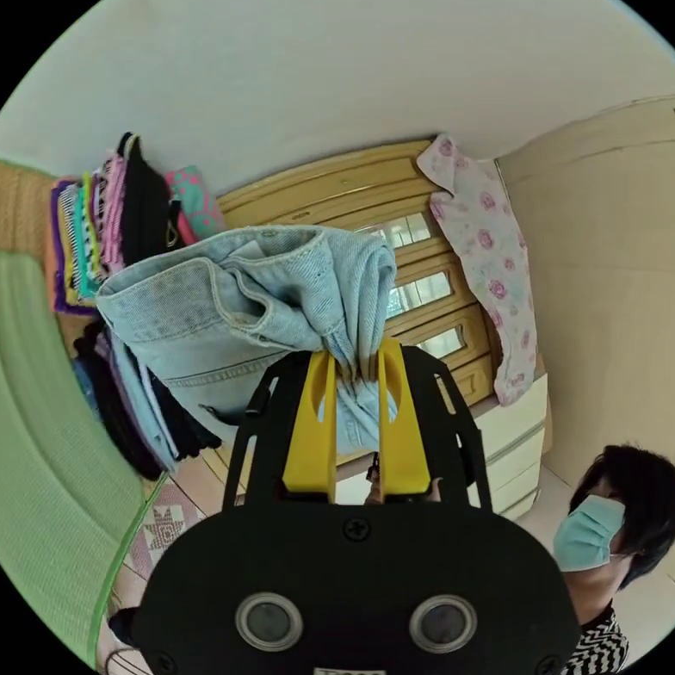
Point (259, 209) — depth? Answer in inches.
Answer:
Maybe 34.6 in.
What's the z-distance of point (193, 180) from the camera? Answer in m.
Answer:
Roughly 0.572 m from the viewpoint.
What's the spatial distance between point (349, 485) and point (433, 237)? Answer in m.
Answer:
Roughly 1.259 m.
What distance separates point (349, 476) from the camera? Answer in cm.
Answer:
Roughly 110.8 cm from the viewpoint.
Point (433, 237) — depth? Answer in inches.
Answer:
Point (433, 237) sits about 37.5 in away.
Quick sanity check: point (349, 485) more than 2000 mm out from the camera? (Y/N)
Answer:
N
